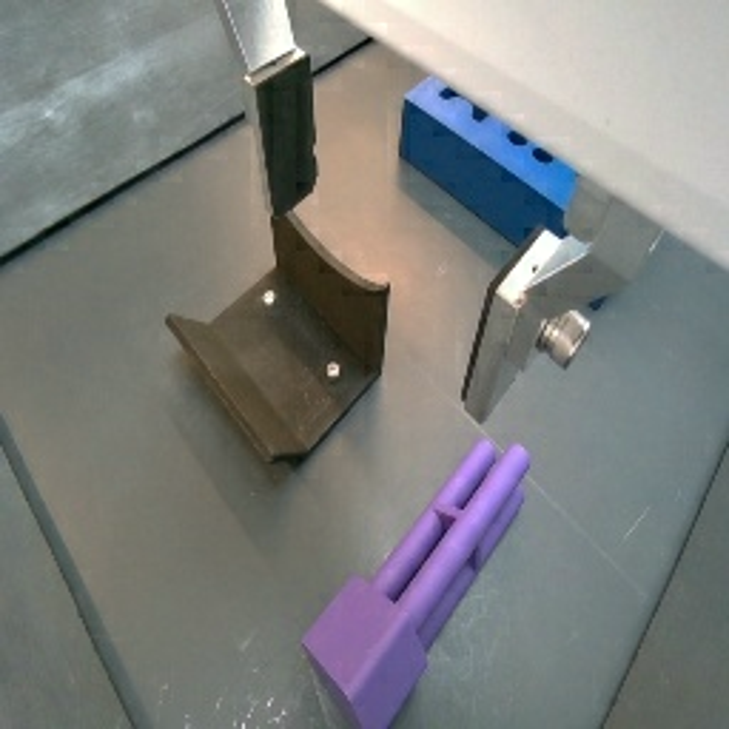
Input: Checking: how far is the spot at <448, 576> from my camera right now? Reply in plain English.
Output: Measured from the camera, the spot at <448, 576> is 24 centimetres away.
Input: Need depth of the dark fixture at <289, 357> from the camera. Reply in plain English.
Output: From the viewpoint of this photo, the dark fixture at <289, 357> is 34 centimetres away.
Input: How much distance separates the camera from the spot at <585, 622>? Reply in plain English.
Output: The camera depth at the spot at <585, 622> is 27 centimetres.
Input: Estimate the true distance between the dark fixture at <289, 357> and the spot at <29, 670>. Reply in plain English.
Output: The real-world distance between the dark fixture at <289, 357> and the spot at <29, 670> is approximately 20 centimetres.
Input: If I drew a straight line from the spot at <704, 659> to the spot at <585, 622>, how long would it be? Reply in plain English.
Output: Measured point to point, the spot at <704, 659> and the spot at <585, 622> are 6 centimetres apart.
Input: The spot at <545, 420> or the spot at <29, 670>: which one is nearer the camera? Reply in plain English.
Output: Between the spot at <29, 670> and the spot at <545, 420>, the nearer to the camera turns out to be the spot at <29, 670>.
